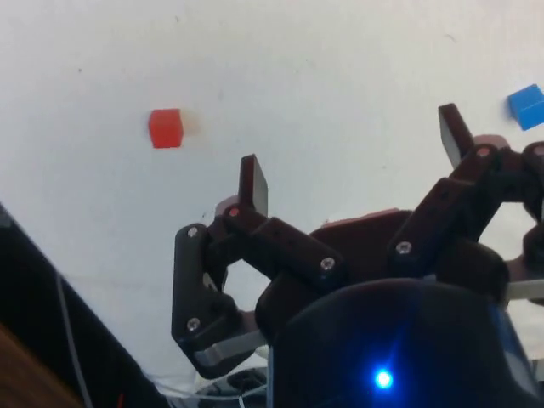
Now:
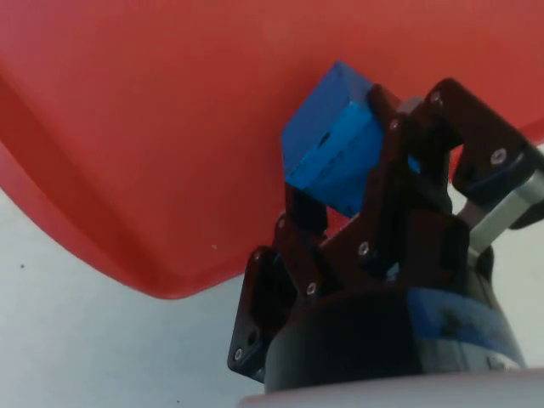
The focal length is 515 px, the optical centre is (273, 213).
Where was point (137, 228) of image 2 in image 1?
out of view
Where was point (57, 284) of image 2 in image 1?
out of view
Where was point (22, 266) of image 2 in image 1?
out of view
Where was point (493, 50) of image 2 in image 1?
out of view
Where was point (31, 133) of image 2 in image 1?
out of view
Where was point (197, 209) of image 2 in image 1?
out of view
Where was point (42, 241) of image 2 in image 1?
out of view
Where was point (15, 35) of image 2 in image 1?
out of view
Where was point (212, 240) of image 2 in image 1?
out of view
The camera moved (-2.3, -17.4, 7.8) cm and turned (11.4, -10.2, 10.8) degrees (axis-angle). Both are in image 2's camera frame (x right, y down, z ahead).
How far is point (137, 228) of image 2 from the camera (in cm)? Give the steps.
Match in image 1: out of view, so can't triangulate
Depth: about 37.2 cm
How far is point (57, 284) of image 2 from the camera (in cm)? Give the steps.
Match in image 1: out of view, so can't triangulate
Depth: about 40.6 cm
